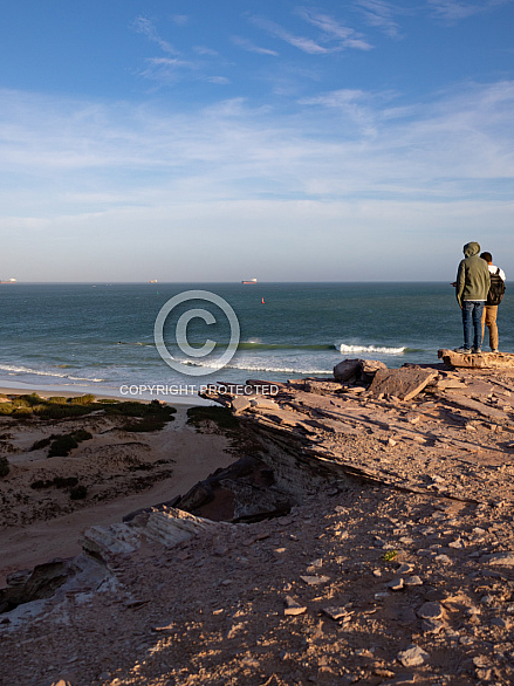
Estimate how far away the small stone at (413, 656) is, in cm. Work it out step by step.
Edge pixels: (397, 656), (429, 656)
Physical span ≈ 17.7 cm
Span in pixels = 429 - 397 = 32 px
Focal length ≈ 550 px
Distance from the camera = focal length · physical span / span in pixels = 550 · 17.7 / 32 = 304.2 cm
